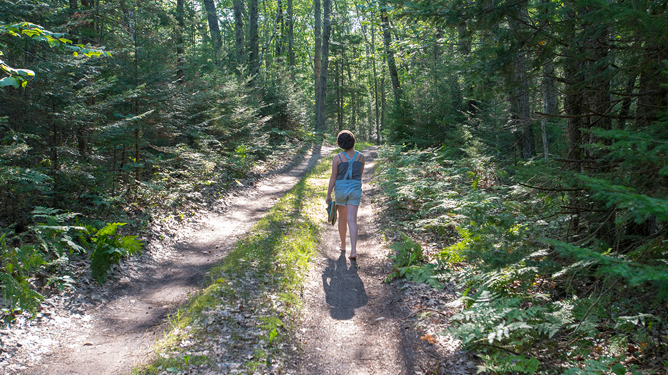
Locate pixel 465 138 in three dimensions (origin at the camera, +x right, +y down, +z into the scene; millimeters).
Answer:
(4485, -1658, 12475)

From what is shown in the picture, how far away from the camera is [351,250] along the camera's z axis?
6456mm

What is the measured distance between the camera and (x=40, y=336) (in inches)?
160

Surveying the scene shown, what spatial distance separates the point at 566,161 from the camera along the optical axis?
3.64 metres

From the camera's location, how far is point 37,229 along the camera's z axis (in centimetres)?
506

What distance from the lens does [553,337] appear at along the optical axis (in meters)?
3.34

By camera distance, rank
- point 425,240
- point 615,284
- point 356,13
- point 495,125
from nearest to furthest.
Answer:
point 615,284 → point 425,240 → point 495,125 → point 356,13

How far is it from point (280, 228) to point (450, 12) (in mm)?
5040

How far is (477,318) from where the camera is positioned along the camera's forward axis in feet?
11.3

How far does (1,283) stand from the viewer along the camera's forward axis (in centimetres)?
449

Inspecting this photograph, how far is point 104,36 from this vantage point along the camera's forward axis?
972cm

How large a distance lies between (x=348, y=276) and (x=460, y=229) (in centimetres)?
192

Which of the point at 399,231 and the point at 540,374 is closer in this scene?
the point at 540,374

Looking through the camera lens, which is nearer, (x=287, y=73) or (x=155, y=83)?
(x=155, y=83)

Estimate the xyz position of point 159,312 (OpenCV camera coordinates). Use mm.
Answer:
(-2311, 1655, 4887)

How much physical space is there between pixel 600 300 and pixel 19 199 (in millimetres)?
7595

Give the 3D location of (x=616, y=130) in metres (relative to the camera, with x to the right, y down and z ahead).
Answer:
(2.04, -0.41, 2.62)

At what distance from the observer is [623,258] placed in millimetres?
2867

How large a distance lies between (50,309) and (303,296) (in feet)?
10.1

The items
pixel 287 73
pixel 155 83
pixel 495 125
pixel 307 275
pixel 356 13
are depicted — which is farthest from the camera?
pixel 356 13

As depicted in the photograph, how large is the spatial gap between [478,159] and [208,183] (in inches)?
307

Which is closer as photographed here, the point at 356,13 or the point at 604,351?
the point at 604,351

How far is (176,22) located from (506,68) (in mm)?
13166
